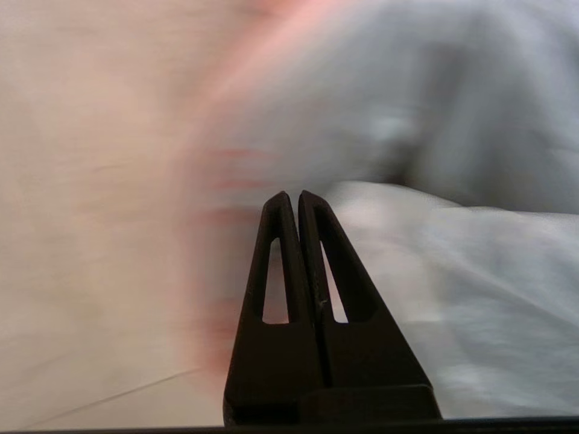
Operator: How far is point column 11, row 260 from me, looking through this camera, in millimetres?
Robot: It's roughly 412 mm from the lens.
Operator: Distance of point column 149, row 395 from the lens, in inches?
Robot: Approximately 17.6 in.
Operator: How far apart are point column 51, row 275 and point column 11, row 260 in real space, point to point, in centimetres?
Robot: Estimated: 4.5 cm.
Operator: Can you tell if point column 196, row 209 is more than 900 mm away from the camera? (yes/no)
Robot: no
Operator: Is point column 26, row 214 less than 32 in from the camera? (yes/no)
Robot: yes
